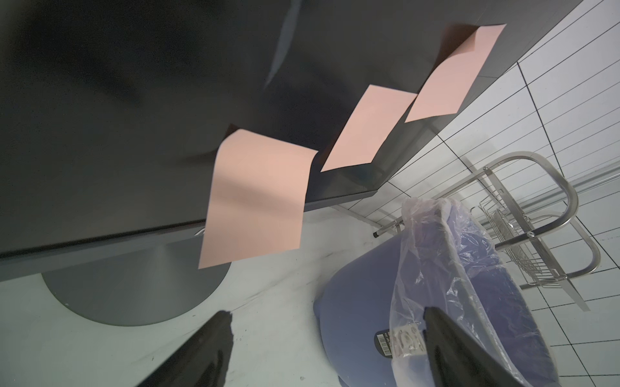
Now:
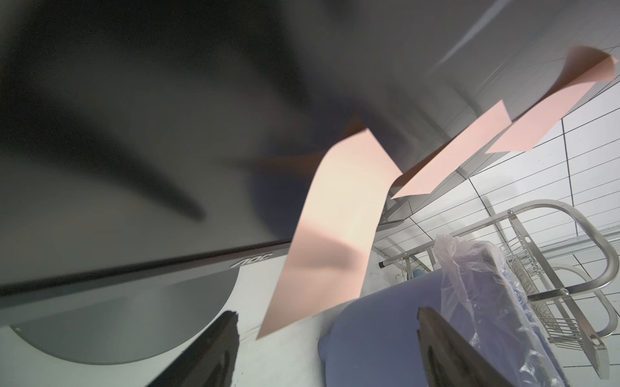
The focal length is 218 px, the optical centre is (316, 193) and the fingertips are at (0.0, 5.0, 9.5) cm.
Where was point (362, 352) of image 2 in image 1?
[345, 305]
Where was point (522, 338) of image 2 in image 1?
[451, 269]
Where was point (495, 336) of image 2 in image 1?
[434, 272]
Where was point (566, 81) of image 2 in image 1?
[446, 53]
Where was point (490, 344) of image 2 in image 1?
[431, 279]
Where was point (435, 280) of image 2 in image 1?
[400, 237]
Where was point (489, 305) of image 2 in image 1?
[430, 249]
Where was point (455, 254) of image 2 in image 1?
[415, 212]
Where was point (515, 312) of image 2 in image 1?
[448, 250]
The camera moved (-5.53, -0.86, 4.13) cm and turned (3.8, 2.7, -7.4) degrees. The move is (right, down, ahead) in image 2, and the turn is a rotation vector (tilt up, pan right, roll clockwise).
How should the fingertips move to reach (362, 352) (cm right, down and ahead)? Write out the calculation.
Match in image 1: (345, 305)
Lens distortion: small
Corrected for the turn = (345, 305) rotated by (-3.8, -2.7, 7.4) degrees = (319, 326)
Shift in x = 319 - 362 = -43 px
Pixels from centre = 319 - 316 = 3 px
Depth = (focal length * move right - pixels from centre * move ahead) / shift = (218 * (-5.53) - 3 * 4.13) / (-43) = (-1205.54 - 12.39) / (-43) = -1217.93 / (-43) = 28.3 cm
Right of the camera: about 6.1 cm
Down from the camera: about 19.4 cm
From the fingertips = (right, down, depth) - fingertips = (6.1, 19.4, 28.3) - (0.0, 5.0, 9.5) = (6.1, 14.4, 18.8) cm
Would closing now pinch that exact spot? no
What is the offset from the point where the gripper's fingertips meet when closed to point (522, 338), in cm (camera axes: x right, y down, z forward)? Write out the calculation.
Match in image 1: (451, 269)
Lens distortion: small
Corrected for the turn = (451, 269) rotated by (-3.8, -2.7, 7.4) degrees = (429, 300)
Shift in x = 429 - 522 = -93 px
Pixels from centre = 429 - 316 = 113 px
Depth = (focal length * move right - pixels from centre * move ahead) / shift = (218 * (-5.53) - 113 * 4.13) / (-93) = (-1205.54 - 466.69) / (-93) = -1672.23 / (-93) = 18.0 cm
Right of the camera: about 17.1 cm
Down from the camera: about 11.3 cm
From the fingertips = (right, down, depth) - fingertips = (17.1, 11.3, 18.0) - (0.0, 5.0, 9.5) = (17.1, 6.3, 8.5) cm
Would closing now pinch that exact spot? no
